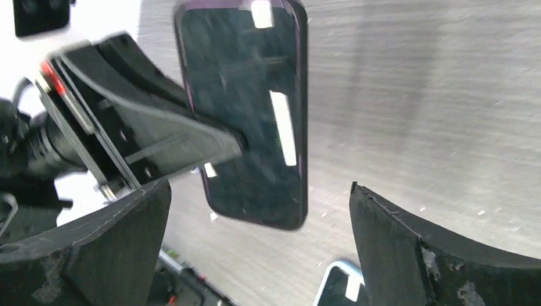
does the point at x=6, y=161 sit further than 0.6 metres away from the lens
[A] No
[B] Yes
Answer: A
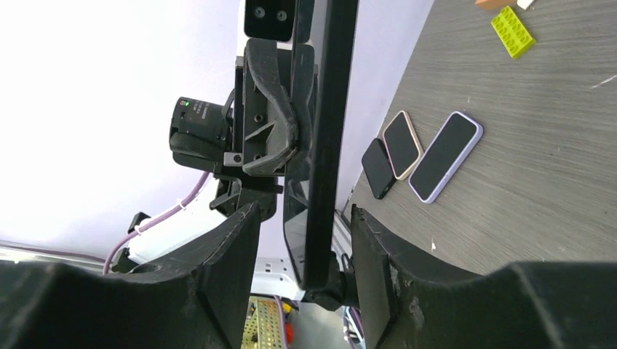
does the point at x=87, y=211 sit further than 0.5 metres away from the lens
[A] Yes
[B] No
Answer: A
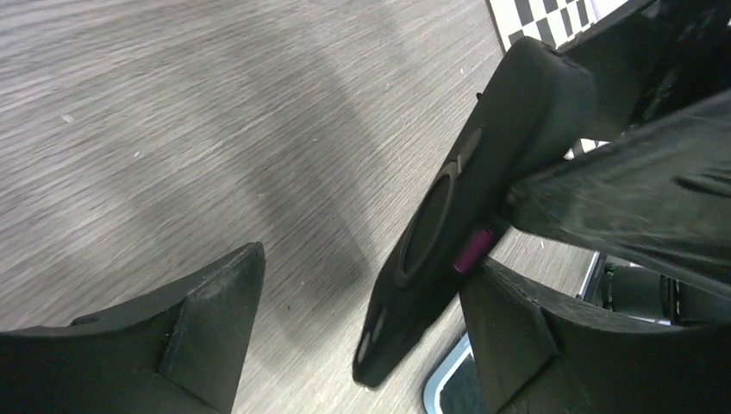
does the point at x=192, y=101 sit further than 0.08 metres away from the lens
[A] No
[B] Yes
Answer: B
